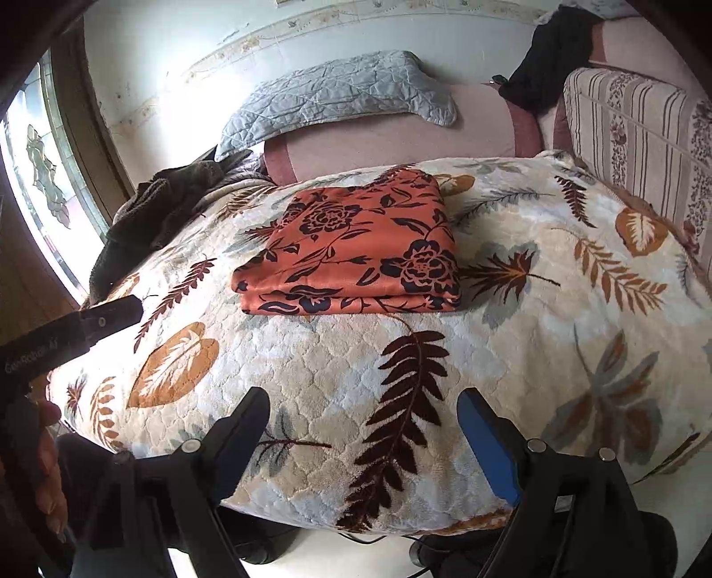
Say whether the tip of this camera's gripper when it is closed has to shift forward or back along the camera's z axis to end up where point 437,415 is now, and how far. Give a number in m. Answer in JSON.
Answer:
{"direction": "forward", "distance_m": 0.060}

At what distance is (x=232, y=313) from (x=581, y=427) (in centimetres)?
38.8

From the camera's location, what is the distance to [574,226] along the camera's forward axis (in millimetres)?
292

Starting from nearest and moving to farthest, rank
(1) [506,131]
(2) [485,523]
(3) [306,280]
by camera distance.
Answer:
(2) [485,523], (3) [306,280], (1) [506,131]

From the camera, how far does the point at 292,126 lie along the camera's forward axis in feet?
1.857

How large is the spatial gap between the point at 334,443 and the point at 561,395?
185 millimetres

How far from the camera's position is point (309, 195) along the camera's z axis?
1.317ft

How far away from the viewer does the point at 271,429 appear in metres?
0.206

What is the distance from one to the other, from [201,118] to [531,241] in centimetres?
123.1

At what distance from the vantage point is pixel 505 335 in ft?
0.721

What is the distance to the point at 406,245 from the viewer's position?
26.6 cm

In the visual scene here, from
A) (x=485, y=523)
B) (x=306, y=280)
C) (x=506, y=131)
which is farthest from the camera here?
(x=506, y=131)

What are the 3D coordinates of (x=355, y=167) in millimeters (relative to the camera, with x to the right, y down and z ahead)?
(-15, -394, 669)

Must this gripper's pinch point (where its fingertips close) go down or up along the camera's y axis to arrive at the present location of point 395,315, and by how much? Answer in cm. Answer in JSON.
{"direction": "up", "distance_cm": 3.5}

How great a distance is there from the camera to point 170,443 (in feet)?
0.699

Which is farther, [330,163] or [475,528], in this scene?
[330,163]

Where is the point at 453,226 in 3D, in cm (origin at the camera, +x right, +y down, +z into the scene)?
(13.4, -12.6, 36.6)

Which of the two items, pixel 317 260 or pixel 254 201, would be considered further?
pixel 254 201

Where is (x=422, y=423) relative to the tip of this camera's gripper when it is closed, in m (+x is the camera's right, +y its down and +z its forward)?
(0.045, 0.044, 0.058)

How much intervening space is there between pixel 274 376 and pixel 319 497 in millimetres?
115

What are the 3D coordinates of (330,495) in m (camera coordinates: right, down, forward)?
(-0.023, 0.138, 0.173)

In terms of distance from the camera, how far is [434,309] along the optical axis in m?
0.251

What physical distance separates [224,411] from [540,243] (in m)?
0.408

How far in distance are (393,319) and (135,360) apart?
36.5cm

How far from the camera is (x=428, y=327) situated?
0.807ft

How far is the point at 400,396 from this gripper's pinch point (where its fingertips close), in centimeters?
8.5

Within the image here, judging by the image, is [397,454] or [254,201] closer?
[397,454]
